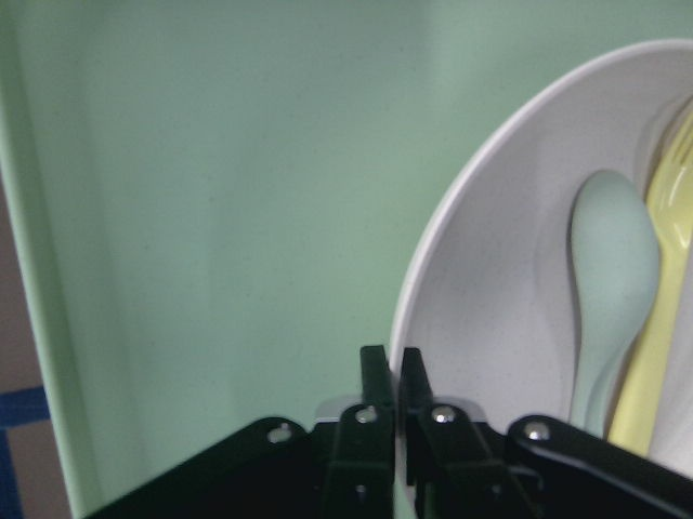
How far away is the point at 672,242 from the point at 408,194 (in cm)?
10.7

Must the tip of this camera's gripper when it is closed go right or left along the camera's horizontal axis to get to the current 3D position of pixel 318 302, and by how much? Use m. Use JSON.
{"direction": "left", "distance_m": 0.023}

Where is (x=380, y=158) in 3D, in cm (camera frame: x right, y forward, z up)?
(0.8, 16.7, 3.3)

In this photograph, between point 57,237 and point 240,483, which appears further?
point 57,237

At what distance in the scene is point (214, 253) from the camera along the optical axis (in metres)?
0.151

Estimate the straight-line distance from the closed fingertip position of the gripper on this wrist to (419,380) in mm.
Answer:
29

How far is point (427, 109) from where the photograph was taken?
0.172 m

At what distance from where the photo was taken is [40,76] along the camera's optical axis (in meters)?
0.128

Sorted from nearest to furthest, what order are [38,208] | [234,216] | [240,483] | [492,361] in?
[240,483]
[38,208]
[234,216]
[492,361]

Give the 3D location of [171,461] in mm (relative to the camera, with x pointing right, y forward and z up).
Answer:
(-35, 97, -39)

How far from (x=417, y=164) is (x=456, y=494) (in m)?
0.115

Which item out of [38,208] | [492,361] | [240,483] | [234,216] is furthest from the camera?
[492,361]

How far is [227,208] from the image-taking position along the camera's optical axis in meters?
0.150

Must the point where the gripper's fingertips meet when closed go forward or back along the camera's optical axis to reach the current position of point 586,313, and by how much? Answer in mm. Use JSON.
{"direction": "forward", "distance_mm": 26}

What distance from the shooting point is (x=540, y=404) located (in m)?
0.126

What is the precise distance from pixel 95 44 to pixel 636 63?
0.160 m

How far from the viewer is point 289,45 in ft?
0.497

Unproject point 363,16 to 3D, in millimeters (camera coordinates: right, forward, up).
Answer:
(2, 159, 76)

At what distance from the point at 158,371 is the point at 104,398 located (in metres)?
0.016

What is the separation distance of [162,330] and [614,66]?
161mm

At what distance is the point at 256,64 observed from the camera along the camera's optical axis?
14.8 cm

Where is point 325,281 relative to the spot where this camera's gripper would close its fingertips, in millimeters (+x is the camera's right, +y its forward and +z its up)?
(-21, 6, 31)

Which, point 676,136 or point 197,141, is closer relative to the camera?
point 197,141

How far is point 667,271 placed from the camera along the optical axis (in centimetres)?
19.4

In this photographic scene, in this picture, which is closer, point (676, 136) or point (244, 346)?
point (244, 346)

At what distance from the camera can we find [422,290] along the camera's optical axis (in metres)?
0.162

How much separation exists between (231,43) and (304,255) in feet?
0.216
